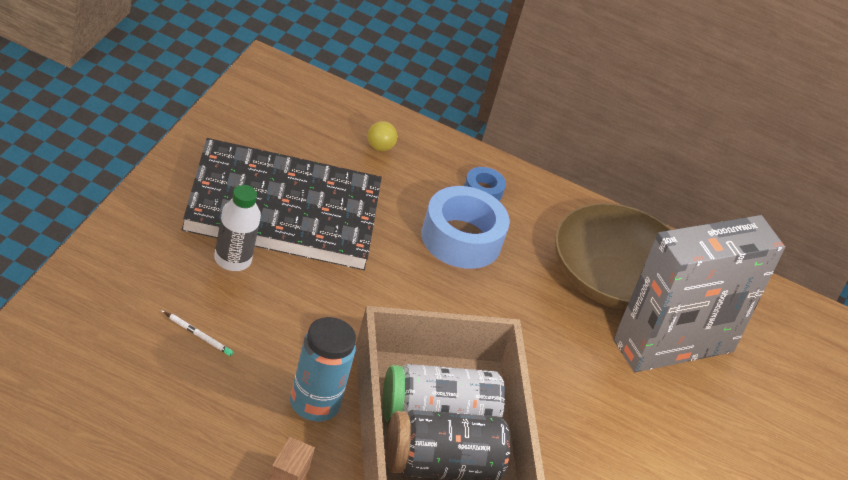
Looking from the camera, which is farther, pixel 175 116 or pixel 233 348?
pixel 175 116

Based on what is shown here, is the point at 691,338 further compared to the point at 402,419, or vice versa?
the point at 691,338

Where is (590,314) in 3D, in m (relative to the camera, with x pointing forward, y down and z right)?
(2.402, 0.101, 0.226)

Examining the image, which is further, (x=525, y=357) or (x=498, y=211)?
(x=498, y=211)

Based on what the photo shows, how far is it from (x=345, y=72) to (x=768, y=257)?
1818 millimetres

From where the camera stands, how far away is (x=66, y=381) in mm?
2129

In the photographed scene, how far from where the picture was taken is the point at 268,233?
235.2cm

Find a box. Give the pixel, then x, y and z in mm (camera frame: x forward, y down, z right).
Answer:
(697, 292), at (2262, 67, 350)

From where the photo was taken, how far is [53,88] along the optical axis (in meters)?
3.693

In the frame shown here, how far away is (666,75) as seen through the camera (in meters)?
3.358

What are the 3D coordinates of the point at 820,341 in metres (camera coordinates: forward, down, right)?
(2.460, 0.141, 0.551)

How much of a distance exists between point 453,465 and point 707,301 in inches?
16.86

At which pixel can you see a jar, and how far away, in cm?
(447, 445), 208.4 cm

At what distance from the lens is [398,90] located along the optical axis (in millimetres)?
3929

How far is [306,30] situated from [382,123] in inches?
60.17

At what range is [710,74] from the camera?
331.7cm

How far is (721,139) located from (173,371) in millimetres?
1542

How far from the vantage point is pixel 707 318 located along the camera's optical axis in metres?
2.317

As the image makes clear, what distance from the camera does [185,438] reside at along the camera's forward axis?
210.4 cm
